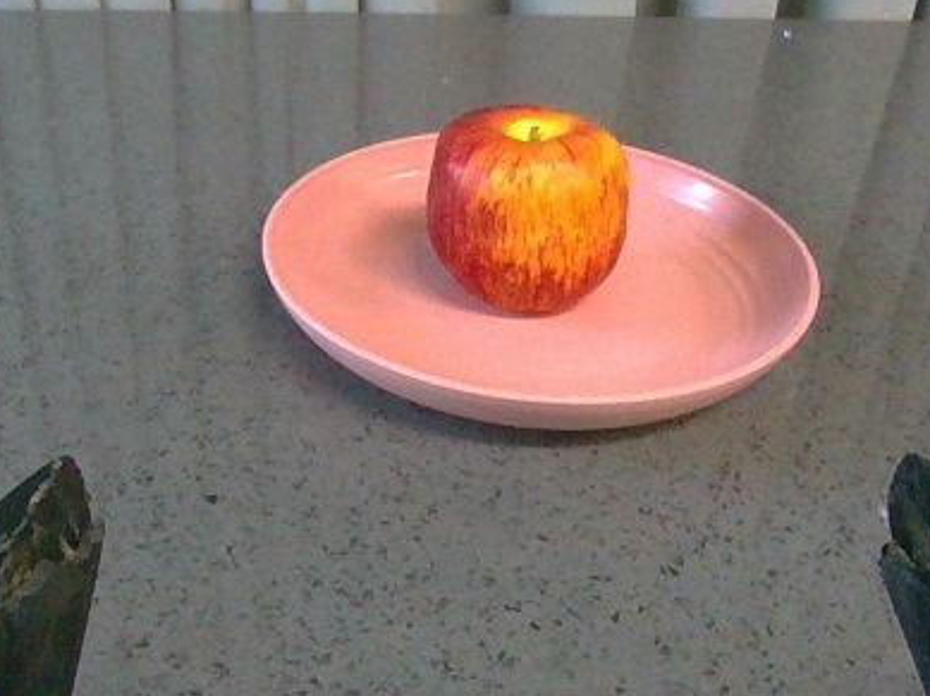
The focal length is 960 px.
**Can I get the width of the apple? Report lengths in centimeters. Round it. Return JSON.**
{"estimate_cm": 7}

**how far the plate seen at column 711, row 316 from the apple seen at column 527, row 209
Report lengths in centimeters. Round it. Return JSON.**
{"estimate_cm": 8}

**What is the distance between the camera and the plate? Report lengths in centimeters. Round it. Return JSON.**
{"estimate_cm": 34}

